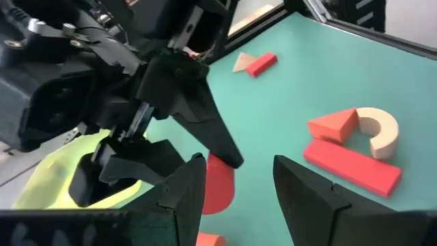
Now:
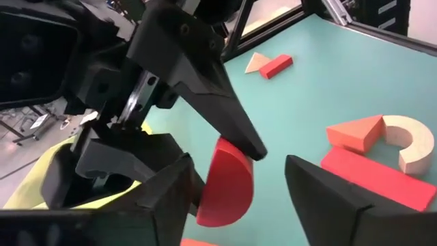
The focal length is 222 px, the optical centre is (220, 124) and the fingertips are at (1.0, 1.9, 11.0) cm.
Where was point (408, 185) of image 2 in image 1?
[378, 169]
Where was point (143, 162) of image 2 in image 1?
[151, 169]
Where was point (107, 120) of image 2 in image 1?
[117, 135]
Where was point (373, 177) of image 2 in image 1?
[348, 164]
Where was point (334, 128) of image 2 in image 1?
[314, 122]
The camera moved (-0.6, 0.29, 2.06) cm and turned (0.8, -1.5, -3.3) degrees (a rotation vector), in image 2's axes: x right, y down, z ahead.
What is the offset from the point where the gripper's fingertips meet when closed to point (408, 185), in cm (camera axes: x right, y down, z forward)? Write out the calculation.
Match in image 1: (378, 169)
Lens distortion: small
Without the rotation = (378, 169) rotated by (-0.8, 1.5, 3.3) degrees = (384, 183)
Shift in x = 384 − 408 = -24 px
Pixels from centre = 384 − 220 = 164 px
Depth = (focal length × move right − pixels from centre × move ahead) ÷ shift = (222 × (-0.6) − 164 × 2.06) ÷ (-24) = (-133.2 − 337.84) ÷ (-24) = -471.04 ÷ (-24) = 19.6 cm
Right of the camera ≈ 16.9 cm
Down from the camera ≈ 5.4 cm
From the fingertips = (right, down, depth) − fingertips = (16.9, 5.4, 19.6) − (1.0, 1.9, 11.0) = (15.9, 3.5, 8.6) cm
Between the fingers? no
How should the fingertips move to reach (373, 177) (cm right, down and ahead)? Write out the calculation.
Match in image 1: (348, 164)
Lens distortion: small
Without the rotation = (348, 164) rotated by (-0.8, 1.5, 3.3) degrees = (354, 175)
Shift in x = 354 − 373 = -19 px
Pixels from centre = 354 − 220 = 134 px
Depth = (focal length × move right − pixels from centre × move ahead) ÷ shift = (222 × (-0.6) − 134 × 2.06) ÷ (-19) = (-133.2 − 276.04) ÷ (-19) = -409.24 ÷ (-19) = 21.5 cm
Right of the camera ≈ 15.0 cm
Down from the camera ≈ 5.1 cm
From the fingertips = (right, down, depth) − fingertips = (15.0, 5.1, 21.5) − (1.0, 1.9, 11.0) = (14.0, 3.2, 10.5) cm
Between the fingers? no
